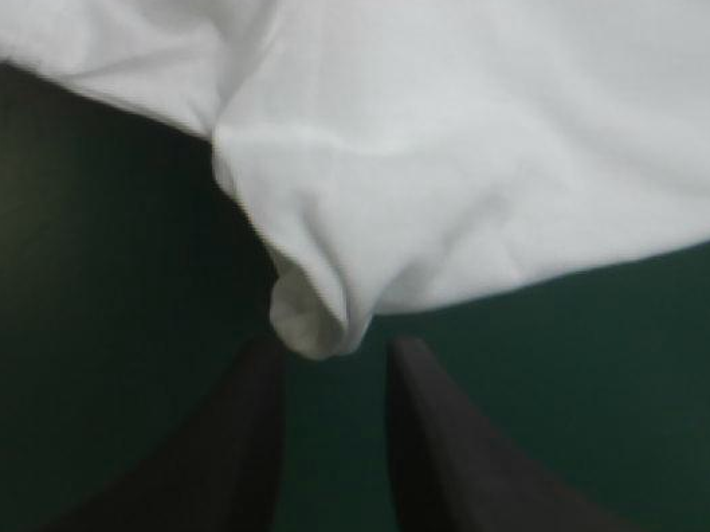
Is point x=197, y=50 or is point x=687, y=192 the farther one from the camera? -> point x=687, y=192
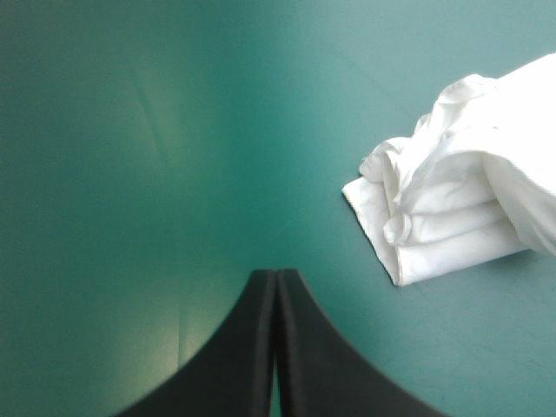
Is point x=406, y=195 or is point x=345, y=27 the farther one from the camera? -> point x=345, y=27
